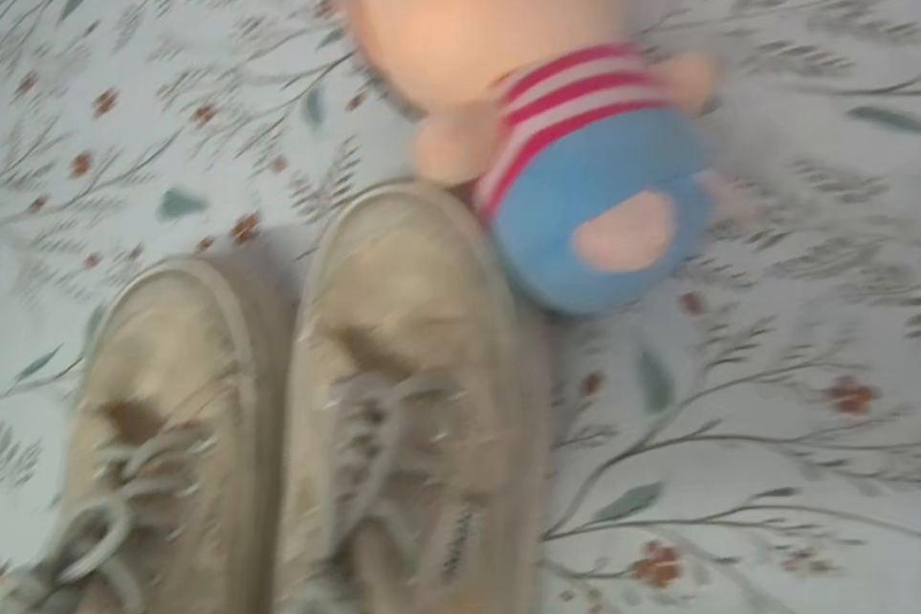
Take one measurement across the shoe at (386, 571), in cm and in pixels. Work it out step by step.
Physical size ≈ 8.8 cm
Edge pixels: (277, 564), (534, 582)
Size in the image = sqrt((534 - 277)^2 + (582 - 564)^2) = 258 px
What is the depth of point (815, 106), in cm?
27.3
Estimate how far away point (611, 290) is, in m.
0.219
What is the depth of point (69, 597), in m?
0.196
